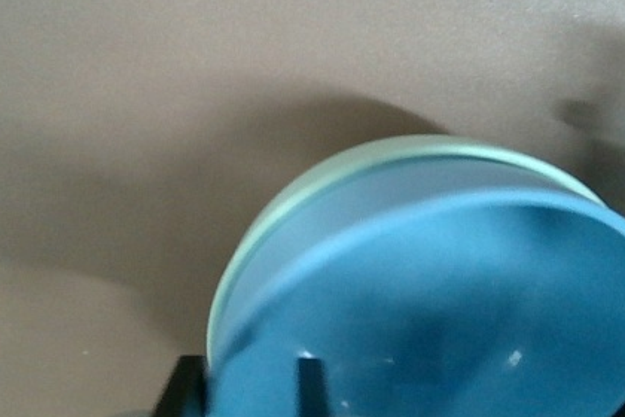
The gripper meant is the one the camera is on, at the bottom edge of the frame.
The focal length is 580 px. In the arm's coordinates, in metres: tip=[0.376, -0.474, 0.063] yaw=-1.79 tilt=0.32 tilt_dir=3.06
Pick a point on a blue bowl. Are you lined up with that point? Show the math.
Blue bowl: pixel (478, 306)
Spot straight below the gripper: (250, 375)
Error right in the image ~ 0.081 m
Error up in the image ~ 0.004 m
Image right, in the arm's axes = (cos(yaw), sin(yaw)) = (cos(-1.79), sin(-1.79)) = (-0.217, -0.976)
Image up, in the arm's axes = (-sin(yaw), cos(yaw)) = (0.976, -0.217)
Move = error right * image right + error up * image up = 0.081 * (-0.217, -0.976) + 0.004 * (0.976, -0.217) = (-0.014, -0.080) m
Goal = tip + move = (0.376, -0.474) + (-0.014, -0.080) = (0.362, -0.554) m
Length of the move = sqrt((-0.014)**2 + (-0.080)**2) = 0.081 m
Lined up (within 0.02 m)? 0.081 >= 0.02, so no
